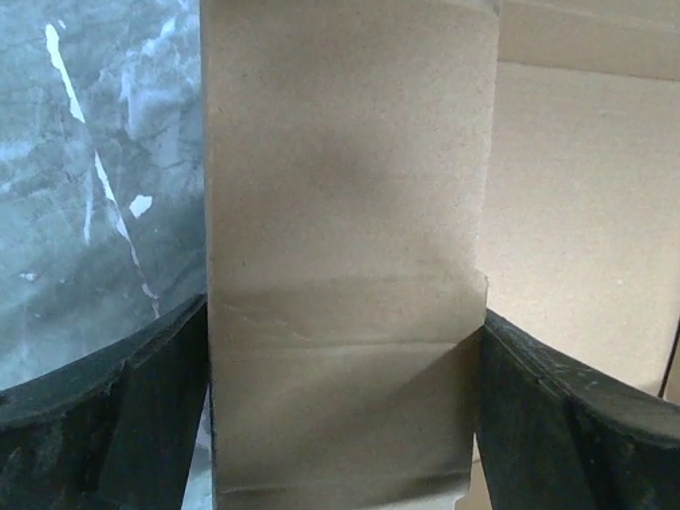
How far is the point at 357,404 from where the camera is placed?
12.0 centimetres

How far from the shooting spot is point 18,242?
0.537 ft

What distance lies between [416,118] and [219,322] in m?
0.06

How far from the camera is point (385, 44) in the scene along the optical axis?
10.3cm

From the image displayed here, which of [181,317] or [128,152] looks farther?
[128,152]

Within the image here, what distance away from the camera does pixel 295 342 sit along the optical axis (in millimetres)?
114

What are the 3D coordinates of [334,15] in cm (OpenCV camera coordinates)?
(-0.1, -4.6, 10.0)

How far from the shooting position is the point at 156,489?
102mm

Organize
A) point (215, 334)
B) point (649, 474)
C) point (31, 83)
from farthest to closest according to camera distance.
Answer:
point (31, 83) > point (215, 334) > point (649, 474)

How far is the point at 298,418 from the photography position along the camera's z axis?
0.12 meters

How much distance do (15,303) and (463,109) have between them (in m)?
0.15

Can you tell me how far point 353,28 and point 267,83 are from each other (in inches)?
0.79

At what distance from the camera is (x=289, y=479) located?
12.1 centimetres

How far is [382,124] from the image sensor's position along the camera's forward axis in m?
0.11

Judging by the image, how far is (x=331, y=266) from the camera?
112mm

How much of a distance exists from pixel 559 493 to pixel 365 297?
0.05 metres

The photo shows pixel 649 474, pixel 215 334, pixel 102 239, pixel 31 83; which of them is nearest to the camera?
pixel 649 474

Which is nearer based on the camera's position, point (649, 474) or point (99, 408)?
point (649, 474)

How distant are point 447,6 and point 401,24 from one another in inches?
0.42

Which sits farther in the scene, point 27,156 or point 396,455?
point 27,156

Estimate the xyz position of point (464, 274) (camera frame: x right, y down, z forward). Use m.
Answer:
(0.028, 0.004, 0.117)

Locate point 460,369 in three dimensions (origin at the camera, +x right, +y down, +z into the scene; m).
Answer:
(0.028, 0.027, 0.123)

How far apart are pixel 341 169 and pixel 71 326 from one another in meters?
0.12
